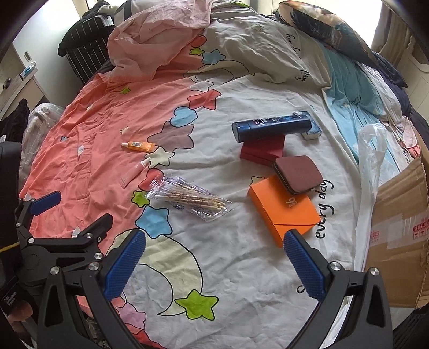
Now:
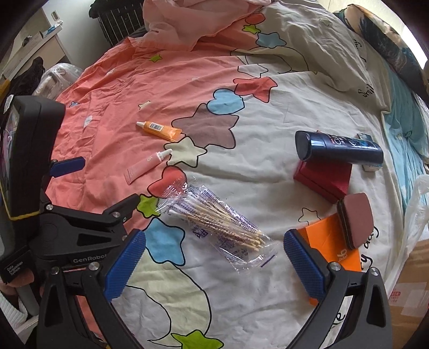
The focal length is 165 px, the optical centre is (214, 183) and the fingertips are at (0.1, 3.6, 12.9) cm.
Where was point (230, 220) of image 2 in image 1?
[197, 193]
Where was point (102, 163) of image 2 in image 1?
[100, 178]
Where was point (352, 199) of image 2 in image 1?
[287, 159]
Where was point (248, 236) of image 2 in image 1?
[211, 200]
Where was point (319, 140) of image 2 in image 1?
[245, 125]
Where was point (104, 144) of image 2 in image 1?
[100, 164]
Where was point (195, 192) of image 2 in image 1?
[171, 181]
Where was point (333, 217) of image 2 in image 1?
[274, 176]
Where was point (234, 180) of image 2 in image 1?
[196, 168]
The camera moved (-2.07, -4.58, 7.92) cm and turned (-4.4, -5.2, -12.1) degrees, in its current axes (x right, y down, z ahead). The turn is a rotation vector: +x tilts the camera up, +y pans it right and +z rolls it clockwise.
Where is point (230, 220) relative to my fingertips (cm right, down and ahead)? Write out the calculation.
Match in image 1: (197, 193)
Lens distortion: small
With the camera's turn undone = (197, 193) rotated by (4.4, 5.2, 12.1) degrees = (212, 178)
Shift in y = 178 - 220 = -42 px
Pixels from centre = 178 - 183 = -5 px
Depth = (focal length × move down - pixels from centre × move ahead) / shift = (165 × (-4.58) - (-5) × 7.92) / (-42) = (-755.7 - (-39.6)) / (-42) = -716.1 / (-42) = 17.1 cm
Right of the camera = (x - centre x) × depth / focal length = (230 - 214) × 17.1 / 165 = 1.7 cm
Down from the camera = (y - centre y) × depth / focal length = (220 - 183) × 17.1 / 165 = 3.8 cm
From the fingertips = (right, down, depth) - fingertips = (1.7, 3.8, 17.1) - (0.1, 3.6, 12.9) = (1.6, 0.2, 4.2) cm
Is that point where the fingertips would close? no
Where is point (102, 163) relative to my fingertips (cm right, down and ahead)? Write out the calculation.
Match in image 1: (100, 178)
Lens distortion: too large to triangulate
Depth ≈ 20.5 cm
Right of the camera ≈ -16.9 cm
Down from the camera ≈ -2.9 cm
From the fingertips = (right, down, depth) - fingertips = (-16.9, -2.9, 20.5) - (0.1, 3.6, 12.9) = (-17.0, -6.5, 7.6) cm
Is that point where the fingertips would close? no
